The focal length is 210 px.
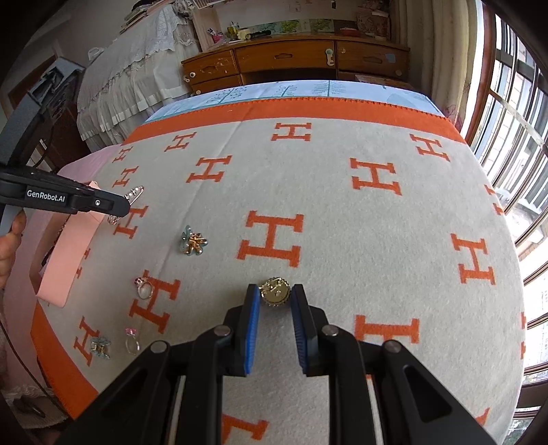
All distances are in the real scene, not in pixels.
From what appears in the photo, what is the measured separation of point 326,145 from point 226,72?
1.056 meters

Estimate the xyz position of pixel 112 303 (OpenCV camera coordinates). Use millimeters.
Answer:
(-157, 65, 149)

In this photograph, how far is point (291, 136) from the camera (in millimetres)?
227

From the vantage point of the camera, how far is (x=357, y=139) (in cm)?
20.8

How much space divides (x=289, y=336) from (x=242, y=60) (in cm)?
117.4

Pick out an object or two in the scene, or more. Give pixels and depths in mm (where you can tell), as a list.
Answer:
- round gold brooch (275, 291): 128 mm
- small blue clip (100, 346)
- pink stone (144, 288): 153 mm
- grey blanket (343, 212): 159 mm
- teal flower clip (194, 241): 159 mm

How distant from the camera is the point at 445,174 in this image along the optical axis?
163 mm

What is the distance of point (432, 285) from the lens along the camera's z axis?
0.115m

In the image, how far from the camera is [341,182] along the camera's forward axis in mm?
176

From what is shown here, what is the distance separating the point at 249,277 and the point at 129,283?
0.120 metres

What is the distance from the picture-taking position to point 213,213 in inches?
7.15

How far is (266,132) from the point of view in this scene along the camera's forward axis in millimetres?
240

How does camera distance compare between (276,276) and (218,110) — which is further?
(218,110)

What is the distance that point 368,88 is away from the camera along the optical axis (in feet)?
0.983

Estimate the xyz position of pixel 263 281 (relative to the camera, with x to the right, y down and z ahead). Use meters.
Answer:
(-0.008, 0.031, 0.140)

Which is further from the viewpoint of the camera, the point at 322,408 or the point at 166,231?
the point at 166,231

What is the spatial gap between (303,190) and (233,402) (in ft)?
0.564

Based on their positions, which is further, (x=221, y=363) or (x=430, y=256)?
(x=430, y=256)
